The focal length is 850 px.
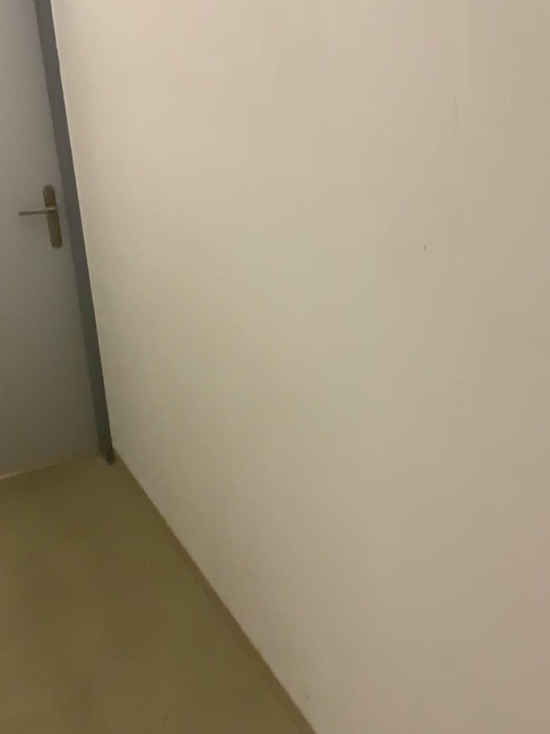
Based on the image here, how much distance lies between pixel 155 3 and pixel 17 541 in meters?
1.80

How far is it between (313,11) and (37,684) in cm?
176

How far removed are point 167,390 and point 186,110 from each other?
2.86ft

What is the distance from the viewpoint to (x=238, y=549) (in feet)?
6.95

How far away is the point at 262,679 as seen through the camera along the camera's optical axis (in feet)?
6.95

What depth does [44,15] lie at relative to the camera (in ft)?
9.41

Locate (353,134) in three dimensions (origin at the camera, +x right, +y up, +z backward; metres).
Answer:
(0.12, 0.35, -1.24)

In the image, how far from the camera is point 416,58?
1.06m

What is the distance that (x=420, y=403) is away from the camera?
1.22m

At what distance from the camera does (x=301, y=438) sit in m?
1.63

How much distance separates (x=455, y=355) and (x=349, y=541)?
536mm

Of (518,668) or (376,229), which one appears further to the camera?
(376,229)

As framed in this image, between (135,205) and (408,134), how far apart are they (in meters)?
1.40

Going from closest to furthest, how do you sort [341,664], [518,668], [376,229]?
[518,668] → [376,229] → [341,664]

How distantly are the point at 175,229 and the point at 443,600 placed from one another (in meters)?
1.18

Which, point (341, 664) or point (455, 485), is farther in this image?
point (341, 664)

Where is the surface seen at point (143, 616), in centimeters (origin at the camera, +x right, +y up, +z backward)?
(-37, -70, -241)

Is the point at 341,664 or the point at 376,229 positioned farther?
the point at 341,664

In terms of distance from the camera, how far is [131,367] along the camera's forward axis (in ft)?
9.32

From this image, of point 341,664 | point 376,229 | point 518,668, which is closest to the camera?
point 518,668

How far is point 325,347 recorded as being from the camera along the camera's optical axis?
1.46 metres

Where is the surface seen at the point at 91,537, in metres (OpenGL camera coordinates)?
(-0.61, -0.56, -2.84)

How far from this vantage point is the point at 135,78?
2.13 meters
